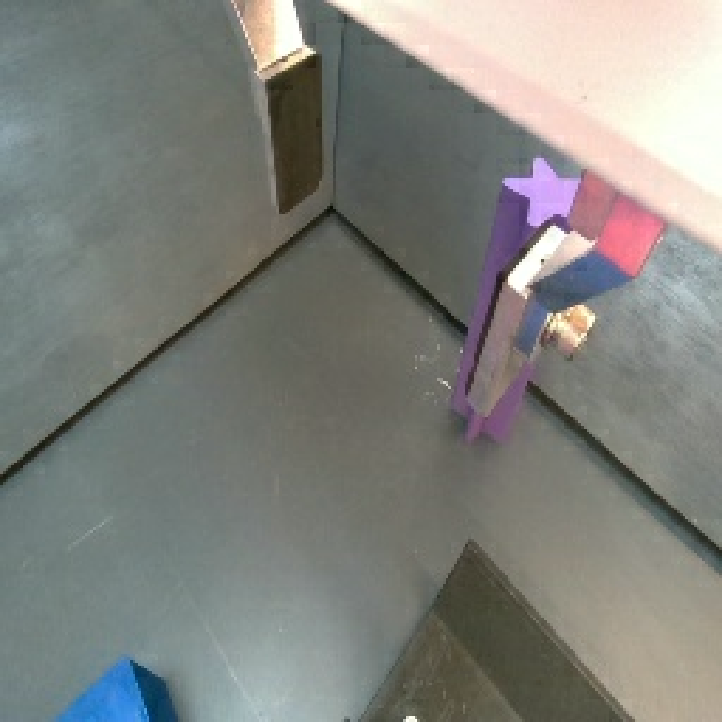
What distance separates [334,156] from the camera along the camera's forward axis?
1.413 ft

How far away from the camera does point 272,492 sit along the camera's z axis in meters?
0.304

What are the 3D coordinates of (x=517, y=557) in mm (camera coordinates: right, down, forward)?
(107, 93, 284)

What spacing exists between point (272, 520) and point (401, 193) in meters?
0.237

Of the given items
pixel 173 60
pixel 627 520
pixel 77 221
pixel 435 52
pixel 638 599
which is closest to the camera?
pixel 435 52

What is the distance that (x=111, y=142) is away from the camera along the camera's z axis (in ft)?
1.080

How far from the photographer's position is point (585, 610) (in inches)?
10.58

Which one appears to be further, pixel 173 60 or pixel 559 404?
pixel 173 60

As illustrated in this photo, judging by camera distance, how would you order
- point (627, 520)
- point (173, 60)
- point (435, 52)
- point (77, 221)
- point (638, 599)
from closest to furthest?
1. point (435, 52)
2. point (638, 599)
3. point (627, 520)
4. point (77, 221)
5. point (173, 60)

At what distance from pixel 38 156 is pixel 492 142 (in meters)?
0.336

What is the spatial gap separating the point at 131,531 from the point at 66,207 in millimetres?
180

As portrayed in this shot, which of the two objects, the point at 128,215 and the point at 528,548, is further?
the point at 128,215

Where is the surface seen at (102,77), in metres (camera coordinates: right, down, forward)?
(-0.186, -0.160, 0.325)

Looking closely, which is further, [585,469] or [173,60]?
[173,60]

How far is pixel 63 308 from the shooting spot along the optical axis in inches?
12.48

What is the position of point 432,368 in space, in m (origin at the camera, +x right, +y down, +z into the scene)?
(0.064, 0.002, 0.353)

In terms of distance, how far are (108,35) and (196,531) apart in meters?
0.281

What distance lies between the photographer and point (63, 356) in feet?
1.044

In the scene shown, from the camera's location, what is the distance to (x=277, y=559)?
28.3 centimetres

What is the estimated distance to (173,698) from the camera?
0.812ft

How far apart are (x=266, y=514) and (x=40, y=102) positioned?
0.267 meters

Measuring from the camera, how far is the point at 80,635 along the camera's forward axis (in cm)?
26.2
